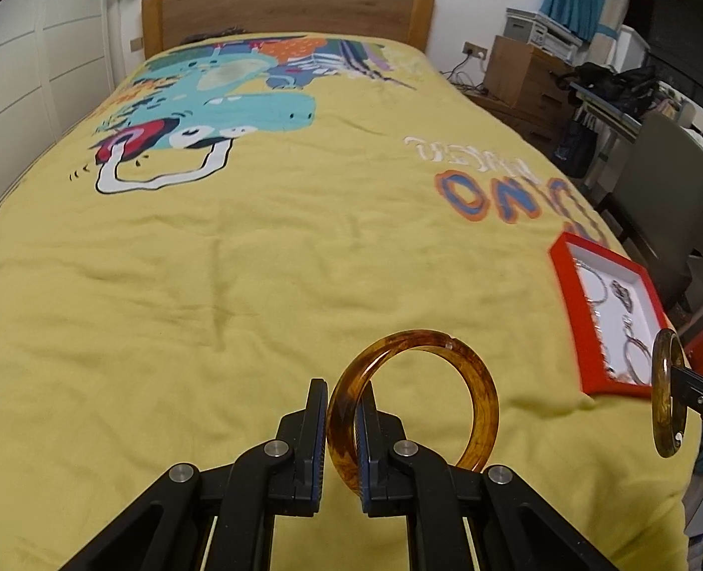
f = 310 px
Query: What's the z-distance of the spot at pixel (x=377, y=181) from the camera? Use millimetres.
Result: I'd say 377 mm.
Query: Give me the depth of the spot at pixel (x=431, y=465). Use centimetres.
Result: Close to 6.6 cm.
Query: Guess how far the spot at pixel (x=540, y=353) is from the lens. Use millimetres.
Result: 247 mm.
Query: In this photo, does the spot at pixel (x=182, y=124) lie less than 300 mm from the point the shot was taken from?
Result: no
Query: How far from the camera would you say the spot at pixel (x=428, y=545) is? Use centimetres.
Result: That's 4.0 cm.
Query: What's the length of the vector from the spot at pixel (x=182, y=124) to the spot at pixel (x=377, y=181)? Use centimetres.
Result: 41.9 cm or so.
